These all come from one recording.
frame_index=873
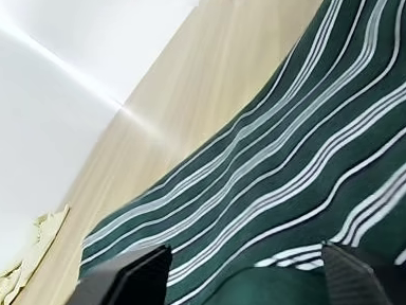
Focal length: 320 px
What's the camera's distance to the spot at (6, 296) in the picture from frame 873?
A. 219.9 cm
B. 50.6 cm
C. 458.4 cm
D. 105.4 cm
B.
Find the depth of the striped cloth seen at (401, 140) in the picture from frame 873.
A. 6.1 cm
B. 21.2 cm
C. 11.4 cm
C.
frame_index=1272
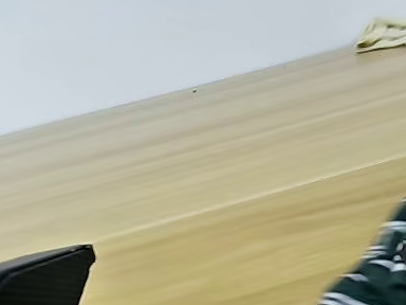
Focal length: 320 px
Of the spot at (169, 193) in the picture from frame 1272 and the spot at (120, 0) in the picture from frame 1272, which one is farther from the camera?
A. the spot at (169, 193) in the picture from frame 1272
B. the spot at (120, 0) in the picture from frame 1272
B.
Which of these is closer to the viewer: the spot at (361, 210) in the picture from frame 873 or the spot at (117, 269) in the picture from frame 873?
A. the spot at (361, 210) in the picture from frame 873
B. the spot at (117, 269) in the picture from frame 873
B.
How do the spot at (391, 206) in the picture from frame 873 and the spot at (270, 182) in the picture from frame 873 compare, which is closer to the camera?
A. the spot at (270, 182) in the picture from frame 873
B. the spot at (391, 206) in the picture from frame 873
B.
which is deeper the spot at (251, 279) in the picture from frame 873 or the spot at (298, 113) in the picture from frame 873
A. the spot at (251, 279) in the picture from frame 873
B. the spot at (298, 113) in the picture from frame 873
B.
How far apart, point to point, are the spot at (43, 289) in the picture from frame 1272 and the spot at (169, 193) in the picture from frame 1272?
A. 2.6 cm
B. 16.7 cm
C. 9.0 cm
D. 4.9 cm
B.
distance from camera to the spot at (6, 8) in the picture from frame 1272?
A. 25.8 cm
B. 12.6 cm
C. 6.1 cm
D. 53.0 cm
D.
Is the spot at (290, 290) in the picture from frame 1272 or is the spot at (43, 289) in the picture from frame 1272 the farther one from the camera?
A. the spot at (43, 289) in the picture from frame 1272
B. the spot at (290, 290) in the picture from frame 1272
B.
